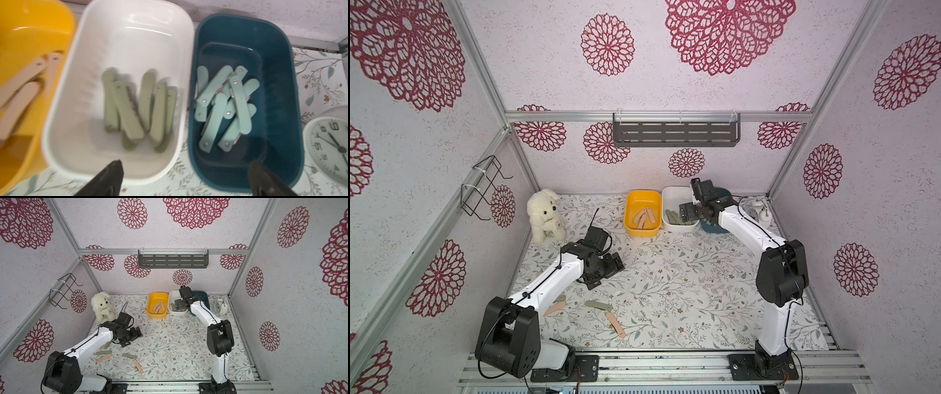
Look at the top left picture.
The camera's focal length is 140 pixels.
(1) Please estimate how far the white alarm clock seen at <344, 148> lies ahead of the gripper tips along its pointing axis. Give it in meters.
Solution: 0.086 m forward.
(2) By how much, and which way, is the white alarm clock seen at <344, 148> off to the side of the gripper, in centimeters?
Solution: About 23.4 cm to the right, I think.
